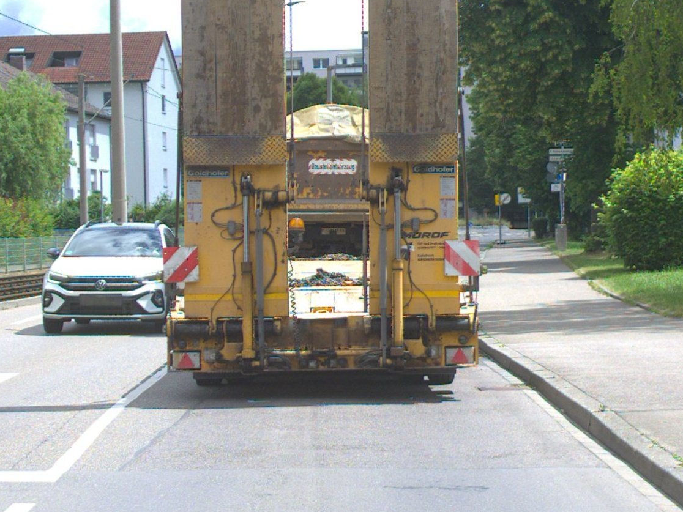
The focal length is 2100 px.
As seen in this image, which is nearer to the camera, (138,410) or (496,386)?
(138,410)

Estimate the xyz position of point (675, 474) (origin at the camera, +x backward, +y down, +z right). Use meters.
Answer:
(-12.17, 1.26, 1.94)

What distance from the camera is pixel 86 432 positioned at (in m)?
15.6

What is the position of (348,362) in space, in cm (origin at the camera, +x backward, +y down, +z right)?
(-1661, 84, 5)

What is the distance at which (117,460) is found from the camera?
13.8 m

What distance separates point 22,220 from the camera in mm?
75803

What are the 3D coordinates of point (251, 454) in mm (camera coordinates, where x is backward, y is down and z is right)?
(-14035, 1315, -604)

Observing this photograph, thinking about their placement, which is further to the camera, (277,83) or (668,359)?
(668,359)

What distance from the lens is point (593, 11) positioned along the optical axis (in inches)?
2507

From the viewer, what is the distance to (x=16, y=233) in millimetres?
74576

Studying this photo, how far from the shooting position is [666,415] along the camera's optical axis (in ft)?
49.7

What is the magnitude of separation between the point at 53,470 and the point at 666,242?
108ft

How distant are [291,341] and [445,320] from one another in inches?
47.8

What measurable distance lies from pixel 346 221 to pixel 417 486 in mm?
15120

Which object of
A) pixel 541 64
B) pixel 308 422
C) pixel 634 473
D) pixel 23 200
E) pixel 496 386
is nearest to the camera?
pixel 634 473

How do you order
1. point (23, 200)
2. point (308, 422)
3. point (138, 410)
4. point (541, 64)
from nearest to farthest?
point (308, 422) < point (138, 410) < point (541, 64) < point (23, 200)

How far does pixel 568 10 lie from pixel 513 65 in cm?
242

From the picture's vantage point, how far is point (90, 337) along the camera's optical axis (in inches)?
1141

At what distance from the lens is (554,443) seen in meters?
14.7

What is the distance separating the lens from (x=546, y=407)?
17.3 meters

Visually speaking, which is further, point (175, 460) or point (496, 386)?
point (496, 386)

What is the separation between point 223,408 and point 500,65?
47.1m

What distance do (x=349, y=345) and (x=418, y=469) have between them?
3.31m
